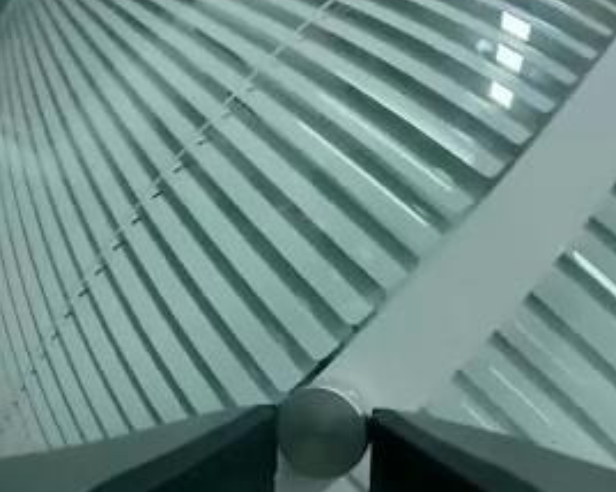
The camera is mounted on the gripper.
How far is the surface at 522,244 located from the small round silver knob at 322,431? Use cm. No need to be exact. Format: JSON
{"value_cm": 9}

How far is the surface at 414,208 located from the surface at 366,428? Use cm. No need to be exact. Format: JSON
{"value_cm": 9}

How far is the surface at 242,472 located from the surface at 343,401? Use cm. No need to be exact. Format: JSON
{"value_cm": 4}

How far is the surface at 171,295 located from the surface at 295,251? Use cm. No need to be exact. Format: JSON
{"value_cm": 8}

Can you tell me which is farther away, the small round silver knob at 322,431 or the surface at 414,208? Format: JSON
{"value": "surface at 414,208"}

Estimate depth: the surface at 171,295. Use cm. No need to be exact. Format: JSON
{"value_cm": 19}

